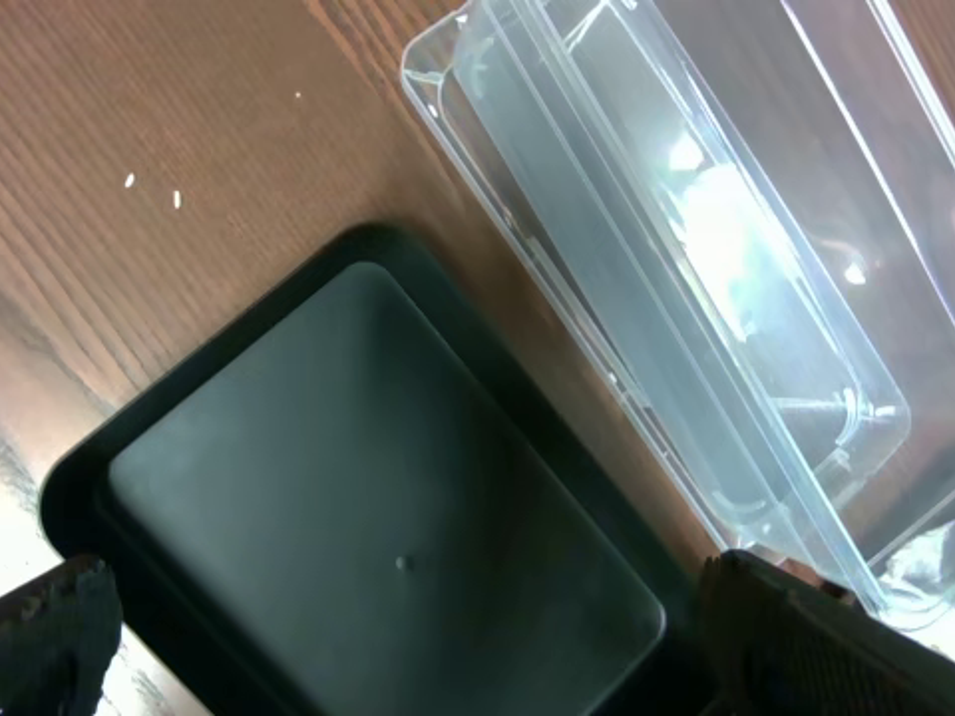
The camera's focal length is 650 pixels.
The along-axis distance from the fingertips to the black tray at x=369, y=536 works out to 16 cm.
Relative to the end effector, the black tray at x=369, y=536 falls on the left.
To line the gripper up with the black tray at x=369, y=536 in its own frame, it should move 2 cm to the left and 13 cm down.
